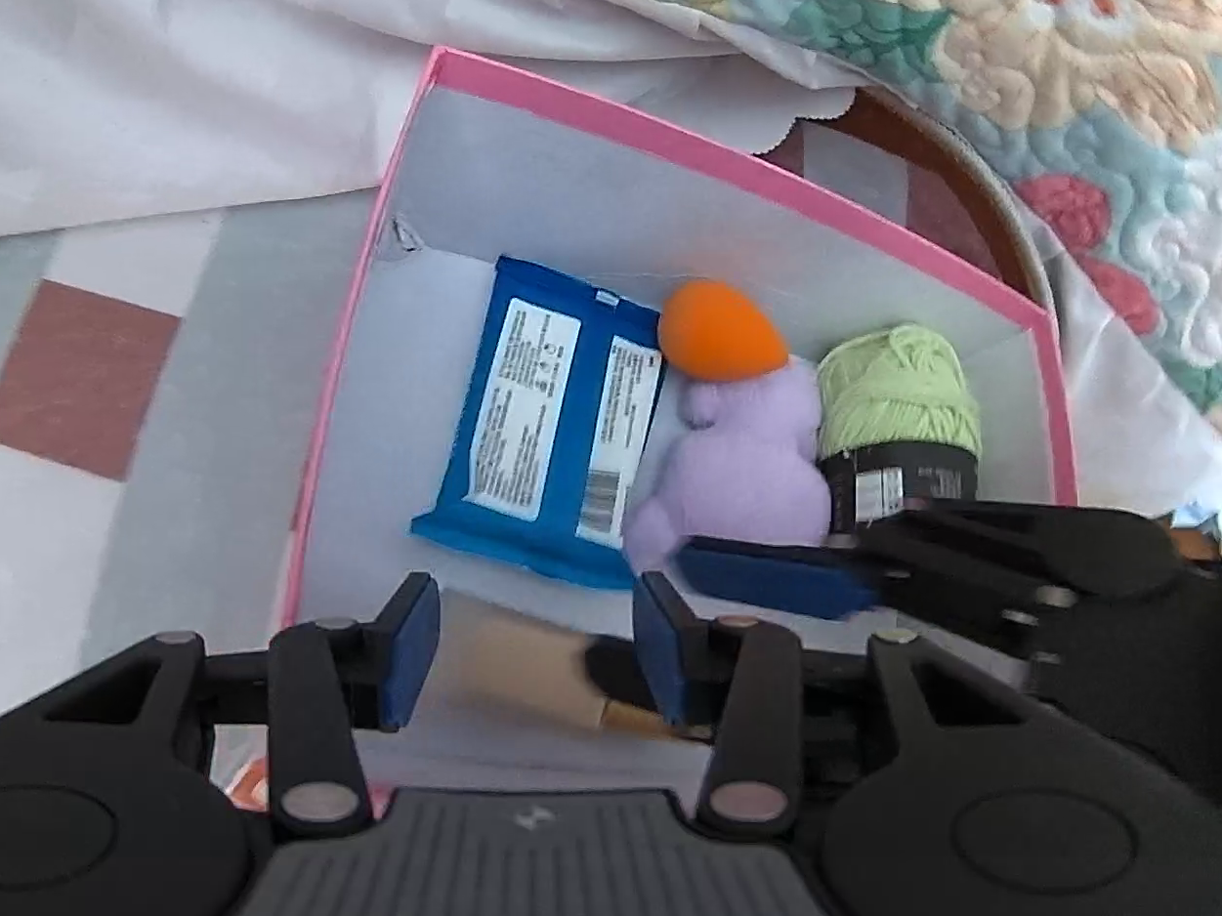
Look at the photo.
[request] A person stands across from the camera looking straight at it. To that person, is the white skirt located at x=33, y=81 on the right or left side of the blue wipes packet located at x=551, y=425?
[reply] right
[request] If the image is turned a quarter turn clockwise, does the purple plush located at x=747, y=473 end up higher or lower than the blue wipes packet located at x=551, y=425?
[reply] lower
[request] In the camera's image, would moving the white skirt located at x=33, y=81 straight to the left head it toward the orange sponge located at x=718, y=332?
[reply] no
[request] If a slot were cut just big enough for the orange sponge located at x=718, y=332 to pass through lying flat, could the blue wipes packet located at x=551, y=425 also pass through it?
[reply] no
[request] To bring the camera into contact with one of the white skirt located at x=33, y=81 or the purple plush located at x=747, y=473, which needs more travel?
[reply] the purple plush
